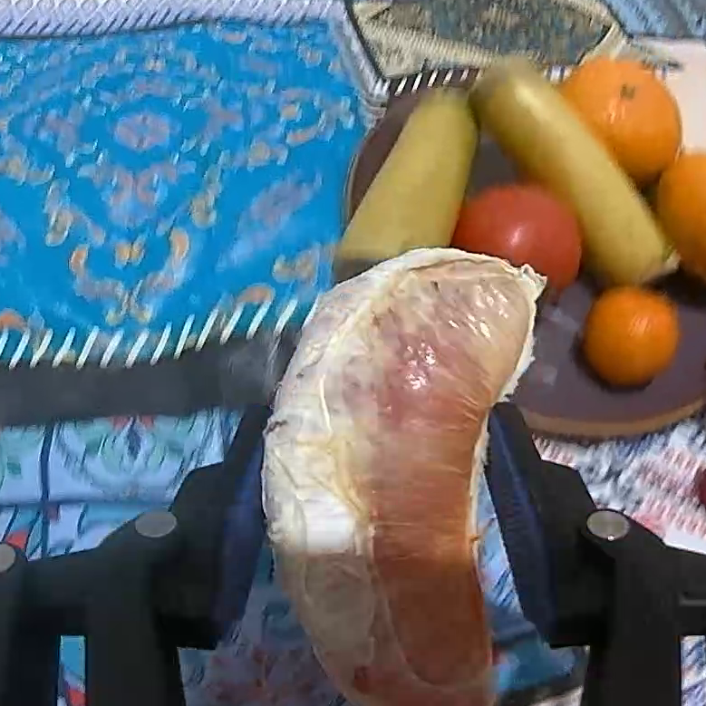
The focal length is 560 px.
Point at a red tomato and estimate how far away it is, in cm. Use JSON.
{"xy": [517, 222], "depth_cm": 19.2}
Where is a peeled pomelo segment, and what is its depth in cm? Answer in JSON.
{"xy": [406, 357], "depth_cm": 11.1}
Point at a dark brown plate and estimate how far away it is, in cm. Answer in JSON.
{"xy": [562, 398], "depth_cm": 19.4}
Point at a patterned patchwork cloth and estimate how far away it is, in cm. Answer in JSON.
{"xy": [28, 308], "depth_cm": 19.1}
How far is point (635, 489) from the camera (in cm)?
18.0
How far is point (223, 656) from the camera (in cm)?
13.5
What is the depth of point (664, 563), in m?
0.066
